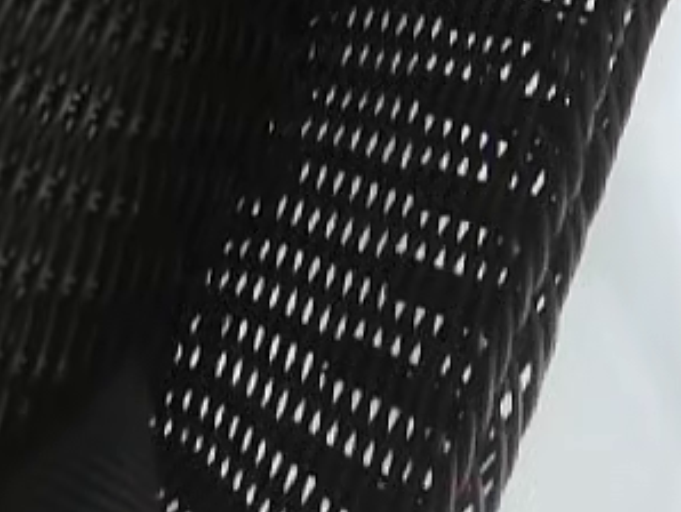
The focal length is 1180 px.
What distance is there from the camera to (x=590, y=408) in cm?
43.1

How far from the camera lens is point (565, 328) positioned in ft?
1.369

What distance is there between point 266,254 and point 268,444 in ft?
0.163

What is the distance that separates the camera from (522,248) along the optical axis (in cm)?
26.3

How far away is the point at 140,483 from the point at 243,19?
0.689 ft

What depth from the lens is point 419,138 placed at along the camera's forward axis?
292mm

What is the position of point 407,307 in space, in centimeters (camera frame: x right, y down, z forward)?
(1.6, 1.2, 27.9)

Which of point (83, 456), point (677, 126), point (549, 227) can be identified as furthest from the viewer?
point (677, 126)

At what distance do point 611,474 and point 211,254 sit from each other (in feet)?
0.655

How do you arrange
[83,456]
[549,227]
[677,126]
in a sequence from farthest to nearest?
1. [677,126]
2. [549,227]
3. [83,456]

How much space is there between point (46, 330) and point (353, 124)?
3.57 inches

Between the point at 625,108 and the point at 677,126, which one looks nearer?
the point at 625,108

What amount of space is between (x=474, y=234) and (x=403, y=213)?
2.3 cm

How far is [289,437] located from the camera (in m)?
0.290

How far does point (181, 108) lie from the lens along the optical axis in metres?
0.307

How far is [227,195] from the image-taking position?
0.320 m

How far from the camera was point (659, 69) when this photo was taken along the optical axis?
42.0cm

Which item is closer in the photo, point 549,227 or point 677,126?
point 549,227

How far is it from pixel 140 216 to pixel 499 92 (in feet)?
0.317

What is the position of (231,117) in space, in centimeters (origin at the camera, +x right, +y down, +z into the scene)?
(-2.8, -3.7, 31.6)

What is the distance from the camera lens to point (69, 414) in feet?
0.344

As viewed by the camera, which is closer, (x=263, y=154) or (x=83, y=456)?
(x=83, y=456)

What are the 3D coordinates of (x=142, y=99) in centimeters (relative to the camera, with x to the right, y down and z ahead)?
(-4.9, -3.9, 30.1)
